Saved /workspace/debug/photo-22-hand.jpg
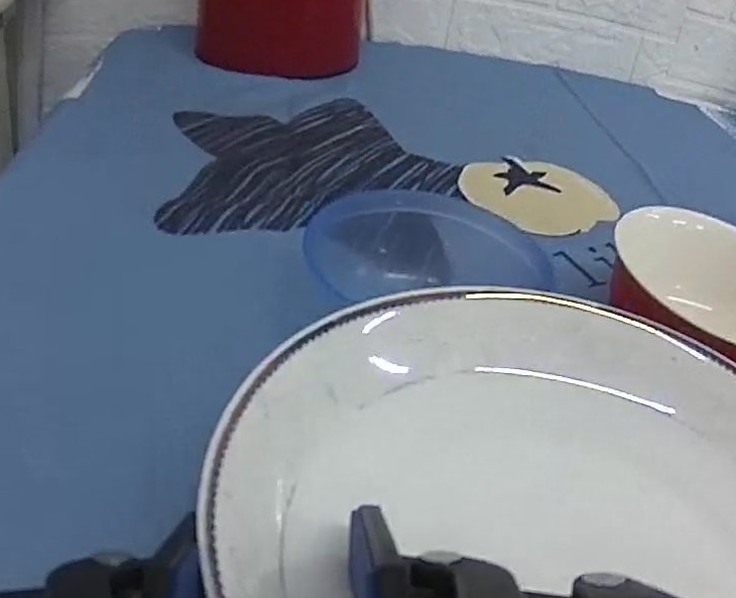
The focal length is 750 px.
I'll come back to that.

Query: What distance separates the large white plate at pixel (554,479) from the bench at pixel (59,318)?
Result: About 215 mm
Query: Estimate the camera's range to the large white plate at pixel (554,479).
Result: About 190 mm
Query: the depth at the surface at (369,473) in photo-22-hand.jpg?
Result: About 179 mm
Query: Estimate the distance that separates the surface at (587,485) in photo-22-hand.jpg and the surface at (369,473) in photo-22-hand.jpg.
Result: About 59 mm
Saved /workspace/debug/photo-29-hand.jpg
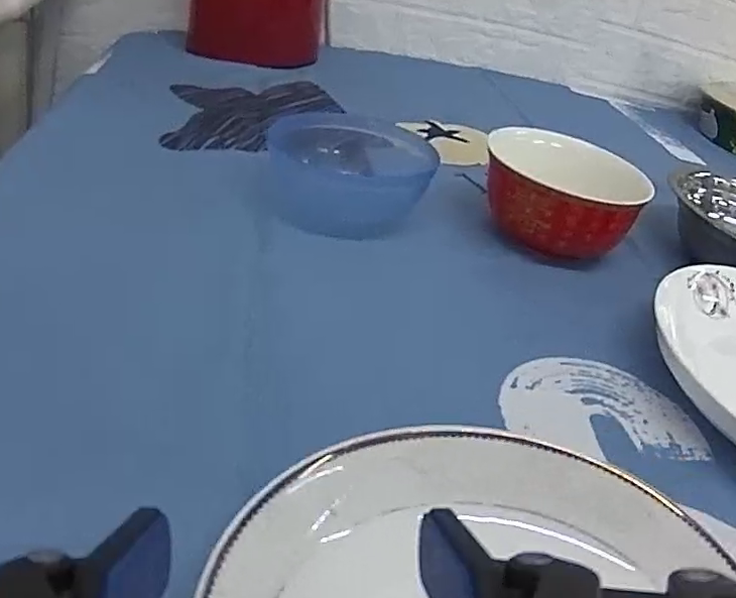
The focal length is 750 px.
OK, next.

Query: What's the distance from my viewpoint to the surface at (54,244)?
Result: About 369 mm
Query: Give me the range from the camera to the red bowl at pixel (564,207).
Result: About 411 mm
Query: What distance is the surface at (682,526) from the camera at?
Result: About 228 mm
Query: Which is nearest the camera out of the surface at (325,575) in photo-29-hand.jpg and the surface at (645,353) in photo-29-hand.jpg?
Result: The surface at (325,575) in photo-29-hand.jpg
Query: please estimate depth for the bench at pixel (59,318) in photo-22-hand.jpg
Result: About 302 mm
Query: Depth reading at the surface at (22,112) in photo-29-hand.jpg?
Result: About 795 mm
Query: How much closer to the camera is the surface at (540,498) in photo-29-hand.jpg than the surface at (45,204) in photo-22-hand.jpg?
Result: 130 mm
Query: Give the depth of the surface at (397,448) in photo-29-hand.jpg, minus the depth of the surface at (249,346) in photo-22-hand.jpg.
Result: -69 mm
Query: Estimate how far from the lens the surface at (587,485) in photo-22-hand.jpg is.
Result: About 190 mm
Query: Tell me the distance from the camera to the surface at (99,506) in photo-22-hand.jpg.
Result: About 230 mm
